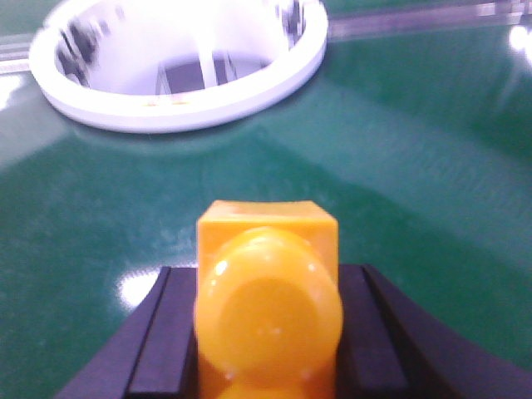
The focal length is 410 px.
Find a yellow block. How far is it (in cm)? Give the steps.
Pixel: (268, 320)
Endpoints: (196, 300), (339, 300)
Size in the image = 339 - 196 = 143 px
Actual size: about 3.1 cm
Depth = focal length * actual size / size in the image = 410 * 3.1 / 143 = 8.9 cm
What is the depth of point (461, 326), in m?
0.402
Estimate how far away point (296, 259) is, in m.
0.089
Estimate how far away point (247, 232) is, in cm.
9.8
